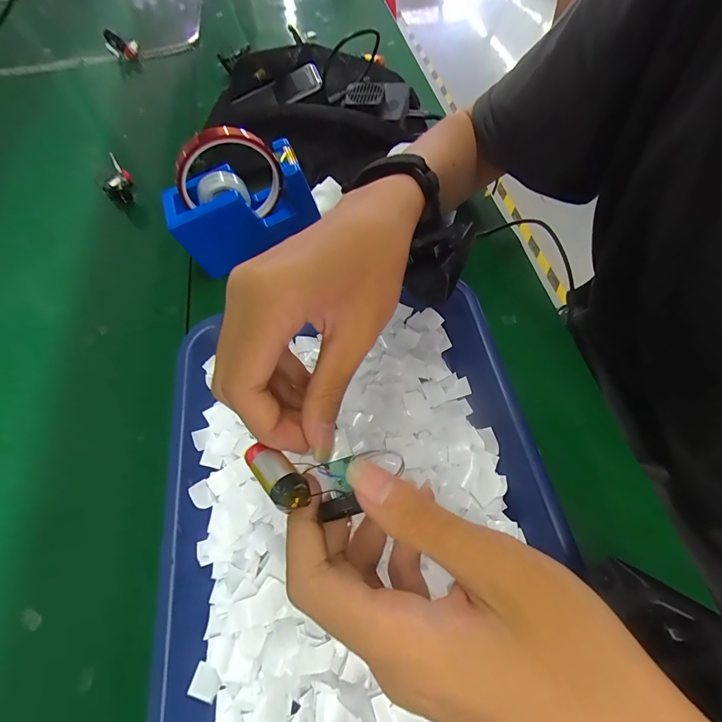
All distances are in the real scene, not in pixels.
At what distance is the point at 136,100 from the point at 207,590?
3.068 feet

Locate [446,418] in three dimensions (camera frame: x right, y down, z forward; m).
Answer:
(0.066, 0.044, 0.273)

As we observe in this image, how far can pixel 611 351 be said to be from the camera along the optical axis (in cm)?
29.0

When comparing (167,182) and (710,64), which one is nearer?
(710,64)

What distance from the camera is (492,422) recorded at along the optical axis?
25.8 cm

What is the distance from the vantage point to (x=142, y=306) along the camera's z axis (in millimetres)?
566

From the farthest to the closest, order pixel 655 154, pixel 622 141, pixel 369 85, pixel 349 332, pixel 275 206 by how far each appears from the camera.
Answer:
pixel 369 85 > pixel 275 206 > pixel 622 141 > pixel 655 154 > pixel 349 332

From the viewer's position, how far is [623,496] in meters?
0.300

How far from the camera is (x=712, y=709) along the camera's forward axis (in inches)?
4.97

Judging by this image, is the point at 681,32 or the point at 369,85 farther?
the point at 369,85

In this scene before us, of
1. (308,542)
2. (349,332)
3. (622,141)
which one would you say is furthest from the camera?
(622,141)

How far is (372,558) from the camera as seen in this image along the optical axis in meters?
0.166

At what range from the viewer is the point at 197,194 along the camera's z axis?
31.9 centimetres

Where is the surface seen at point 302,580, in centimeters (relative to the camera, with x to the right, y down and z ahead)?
(-2.1, 8.0, 12.8)

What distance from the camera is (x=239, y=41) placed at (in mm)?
836

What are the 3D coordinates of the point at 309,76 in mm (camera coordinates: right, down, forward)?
(-64, -354, 441)

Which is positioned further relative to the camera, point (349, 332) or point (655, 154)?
point (655, 154)

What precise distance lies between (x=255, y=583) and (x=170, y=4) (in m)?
1.219

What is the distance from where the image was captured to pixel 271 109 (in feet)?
1.299

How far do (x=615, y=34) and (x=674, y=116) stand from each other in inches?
2.24

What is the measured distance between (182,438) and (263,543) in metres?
0.095

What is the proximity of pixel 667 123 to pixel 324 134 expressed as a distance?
0.330m

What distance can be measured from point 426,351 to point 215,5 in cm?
89.7
